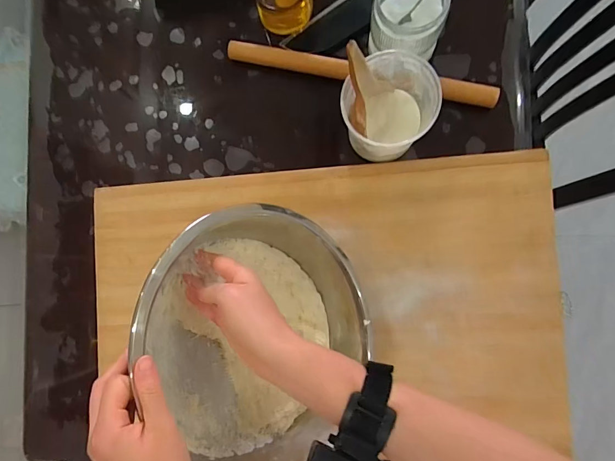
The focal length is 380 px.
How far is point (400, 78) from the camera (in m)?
0.461
